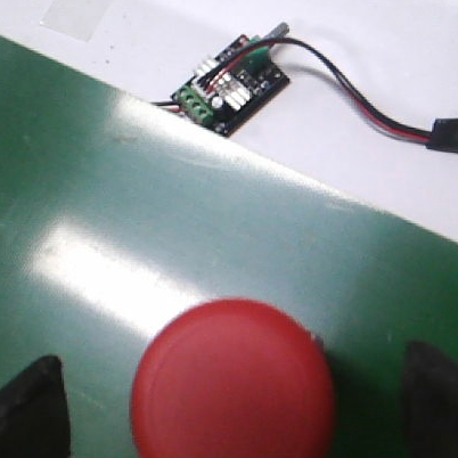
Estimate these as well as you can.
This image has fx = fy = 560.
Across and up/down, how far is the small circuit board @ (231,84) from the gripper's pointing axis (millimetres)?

2mm left, 46mm up

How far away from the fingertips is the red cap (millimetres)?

around 13mm

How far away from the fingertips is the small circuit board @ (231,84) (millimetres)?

around 186mm

